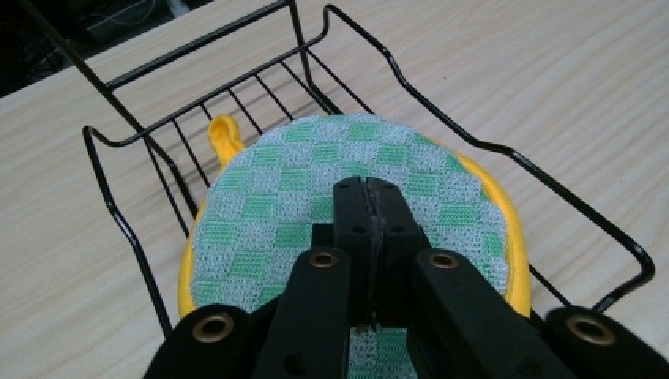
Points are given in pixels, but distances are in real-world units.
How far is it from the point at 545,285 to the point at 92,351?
21.0 centimetres

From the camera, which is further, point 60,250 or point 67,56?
point 60,250

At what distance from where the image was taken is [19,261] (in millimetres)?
193

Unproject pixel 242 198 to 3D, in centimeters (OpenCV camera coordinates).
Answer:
(-3.7, 0.3, 13.6)

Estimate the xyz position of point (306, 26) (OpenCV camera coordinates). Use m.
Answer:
(-0.022, -0.128, 0.268)

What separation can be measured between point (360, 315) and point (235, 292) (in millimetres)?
49

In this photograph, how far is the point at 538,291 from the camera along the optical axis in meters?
0.154

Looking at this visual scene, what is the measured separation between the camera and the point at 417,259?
0.073 m

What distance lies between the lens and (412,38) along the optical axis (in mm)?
246

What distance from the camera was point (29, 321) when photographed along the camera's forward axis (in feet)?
0.574

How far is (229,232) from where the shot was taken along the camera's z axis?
12.8cm

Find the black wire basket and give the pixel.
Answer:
[119, 146]

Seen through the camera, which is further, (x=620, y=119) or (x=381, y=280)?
(x=620, y=119)

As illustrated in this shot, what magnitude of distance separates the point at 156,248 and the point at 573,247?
21.2cm

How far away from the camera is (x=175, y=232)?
7.49 inches

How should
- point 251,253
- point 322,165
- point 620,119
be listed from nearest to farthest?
point 251,253
point 322,165
point 620,119

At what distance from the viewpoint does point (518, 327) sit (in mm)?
54

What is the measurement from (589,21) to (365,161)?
21.5 centimetres
